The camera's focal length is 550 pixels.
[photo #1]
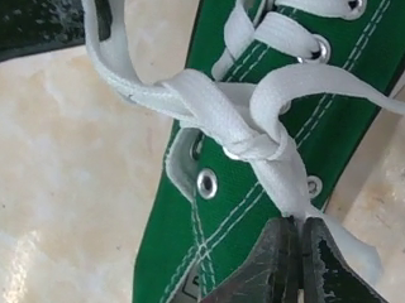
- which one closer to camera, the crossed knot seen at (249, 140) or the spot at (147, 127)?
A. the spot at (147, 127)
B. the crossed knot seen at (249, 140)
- B
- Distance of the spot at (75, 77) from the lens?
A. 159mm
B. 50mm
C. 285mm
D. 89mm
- C
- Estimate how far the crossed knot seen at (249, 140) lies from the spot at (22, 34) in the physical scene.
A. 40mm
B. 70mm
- B
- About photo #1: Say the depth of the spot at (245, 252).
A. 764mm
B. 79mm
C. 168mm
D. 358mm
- C
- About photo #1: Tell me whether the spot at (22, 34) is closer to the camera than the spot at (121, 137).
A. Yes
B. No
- A
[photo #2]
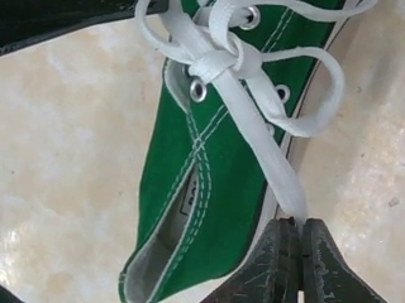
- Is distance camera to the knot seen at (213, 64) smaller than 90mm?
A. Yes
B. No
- B
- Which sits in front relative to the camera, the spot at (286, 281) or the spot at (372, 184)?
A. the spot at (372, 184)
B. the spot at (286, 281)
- B
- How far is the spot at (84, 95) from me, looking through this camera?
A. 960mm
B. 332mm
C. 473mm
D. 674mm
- B
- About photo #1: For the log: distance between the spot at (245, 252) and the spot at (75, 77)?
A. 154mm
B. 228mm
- A
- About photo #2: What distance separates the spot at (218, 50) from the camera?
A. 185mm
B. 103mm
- A
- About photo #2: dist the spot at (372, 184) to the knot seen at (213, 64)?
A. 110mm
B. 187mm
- A
